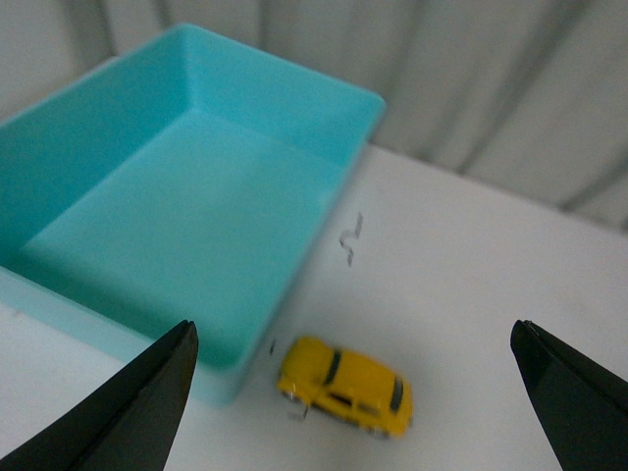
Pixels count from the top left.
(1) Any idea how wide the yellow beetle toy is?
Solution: 47 mm
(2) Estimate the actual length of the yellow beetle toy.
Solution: 102 mm
